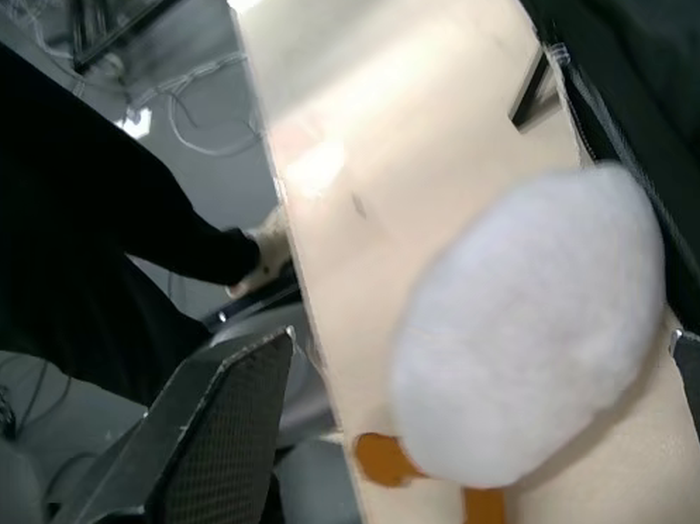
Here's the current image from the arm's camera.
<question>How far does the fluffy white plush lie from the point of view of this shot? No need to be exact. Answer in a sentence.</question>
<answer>As far as I can tell, the fluffy white plush is 13 cm from the camera.</answer>
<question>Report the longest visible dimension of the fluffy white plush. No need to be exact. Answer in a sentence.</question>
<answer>At full length, the fluffy white plush measures close to 8 cm.</answer>
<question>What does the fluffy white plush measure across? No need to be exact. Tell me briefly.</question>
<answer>In reality, the fluffy white plush is 6 cm wide.</answer>
